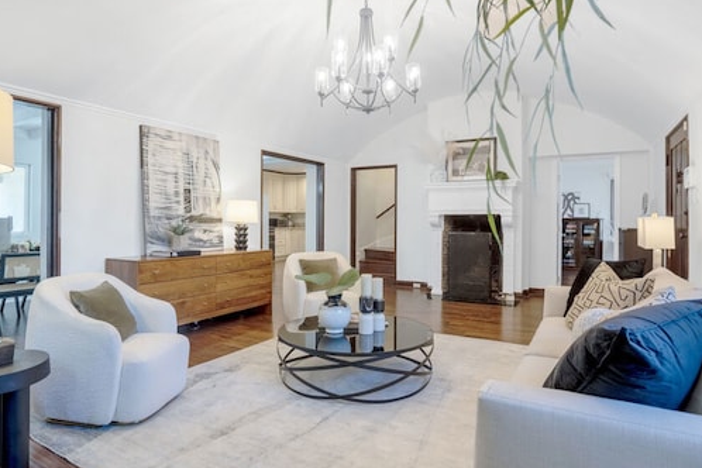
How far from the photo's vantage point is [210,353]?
12.4ft

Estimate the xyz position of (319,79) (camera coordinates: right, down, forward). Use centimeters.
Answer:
(-27, -132, 382)

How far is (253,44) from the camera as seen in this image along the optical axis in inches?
168

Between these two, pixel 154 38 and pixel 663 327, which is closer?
pixel 663 327

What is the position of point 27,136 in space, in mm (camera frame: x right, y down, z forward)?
(-4600, -1397, 6380)

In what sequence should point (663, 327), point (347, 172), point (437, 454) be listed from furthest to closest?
point (347, 172) → point (437, 454) → point (663, 327)

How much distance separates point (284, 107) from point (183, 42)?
191 cm

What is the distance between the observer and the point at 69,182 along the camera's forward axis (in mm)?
4009

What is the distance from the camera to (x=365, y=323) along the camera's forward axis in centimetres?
309

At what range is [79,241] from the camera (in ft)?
13.5

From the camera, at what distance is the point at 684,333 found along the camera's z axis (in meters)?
1.39

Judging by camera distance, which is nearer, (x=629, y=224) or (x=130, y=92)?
(x=130, y=92)

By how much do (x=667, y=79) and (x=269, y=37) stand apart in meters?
3.58

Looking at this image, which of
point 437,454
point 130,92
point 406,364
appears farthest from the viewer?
point 130,92

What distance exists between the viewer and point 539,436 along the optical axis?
1273 millimetres

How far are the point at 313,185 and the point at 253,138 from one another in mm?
1913

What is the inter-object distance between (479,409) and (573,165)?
9601 mm

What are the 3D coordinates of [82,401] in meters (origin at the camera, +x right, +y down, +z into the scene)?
(-1.40, 0.87, 2.39)

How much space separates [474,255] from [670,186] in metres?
2.42

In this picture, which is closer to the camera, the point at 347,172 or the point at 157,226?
the point at 157,226

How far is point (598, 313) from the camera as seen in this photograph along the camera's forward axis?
2196 millimetres

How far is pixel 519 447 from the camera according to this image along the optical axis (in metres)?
1.30

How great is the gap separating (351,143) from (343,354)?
5.34 metres
